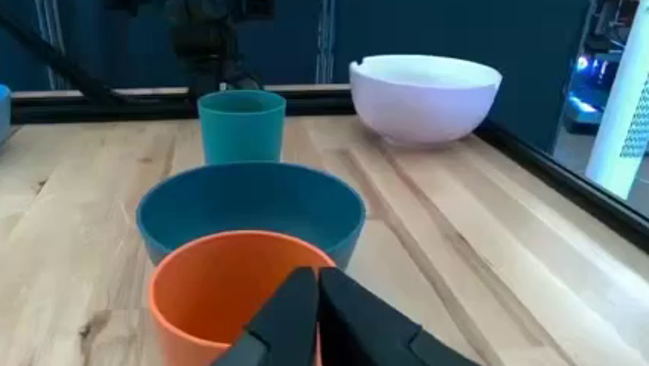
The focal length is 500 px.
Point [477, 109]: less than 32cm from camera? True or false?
false
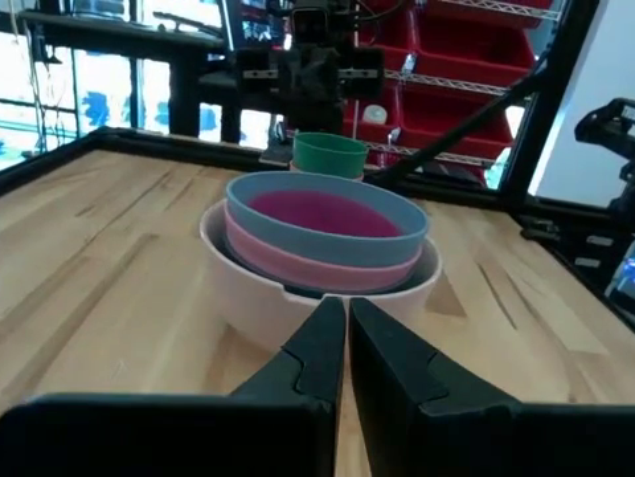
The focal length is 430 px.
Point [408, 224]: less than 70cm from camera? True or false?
true
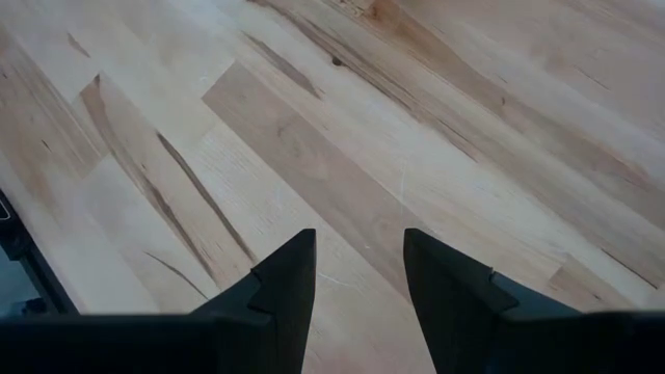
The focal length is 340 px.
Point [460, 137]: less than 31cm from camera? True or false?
true
